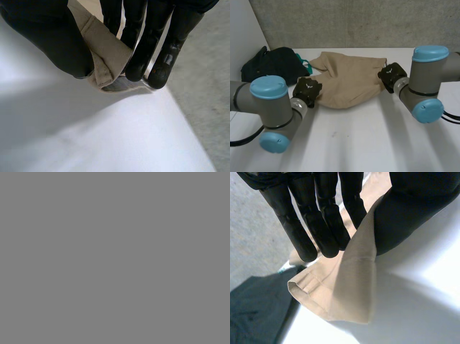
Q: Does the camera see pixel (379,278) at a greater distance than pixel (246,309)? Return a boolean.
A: False
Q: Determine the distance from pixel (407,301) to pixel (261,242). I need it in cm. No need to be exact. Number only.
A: 59
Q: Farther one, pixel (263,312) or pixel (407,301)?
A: pixel (263,312)
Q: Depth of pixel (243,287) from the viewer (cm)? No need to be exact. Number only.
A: 39
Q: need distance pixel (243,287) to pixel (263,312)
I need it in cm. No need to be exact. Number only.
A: 18
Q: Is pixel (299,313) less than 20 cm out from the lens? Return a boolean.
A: False
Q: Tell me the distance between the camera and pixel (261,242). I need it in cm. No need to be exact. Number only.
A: 57
